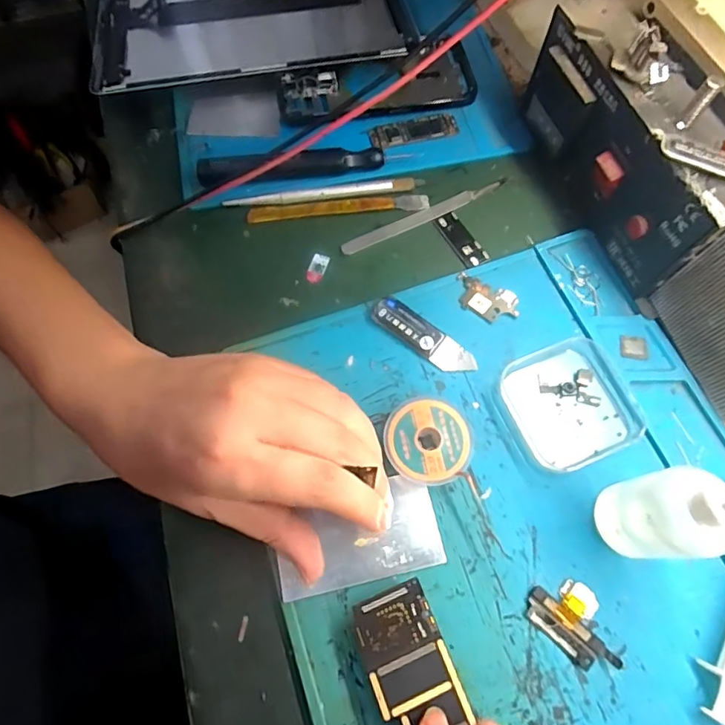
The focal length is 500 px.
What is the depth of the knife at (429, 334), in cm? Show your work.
Edge pixels: (374, 303), (470, 371)
Physical size across the view: about 6.9 cm
Size in pixels = sqrt((470 - 374)^2 + (371 - 303)^2) = 118 px
Depth = focal length * physical size / size in pixels = 500 * 6.9 / 118 = 29.2 cm
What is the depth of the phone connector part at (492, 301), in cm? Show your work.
Edge pixels: (461, 294), (518, 315)
Physical size across the view: about 3.7 cm
Size in pixels = sqrt((518 - 461)^2 + (315 - 294)^2) = 61 px
Depth = focal length * physical size / size in pixels = 500 * 3.7 / 61 = 30.3 cm
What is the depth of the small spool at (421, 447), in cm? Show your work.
Edge pixels: (383, 442), (471, 442)
Physical size across the view: about 4.7 cm
Size in pixels = 471 - 383 = 88 px
Depth = focal length * physical size / size in pixels = 500 * 4.7 / 88 = 26.7 cm
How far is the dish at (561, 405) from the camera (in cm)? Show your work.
Edge pixels: (535, 352), (596, 462)
Physical size across the view: about 6.8 cm
Size in pixels = sqrt((596 - 535)^2 + (462 - 352)^2) = 126 px
Depth = focal length * physical size / size in pixels = 500 * 6.8 / 126 = 27.0 cm
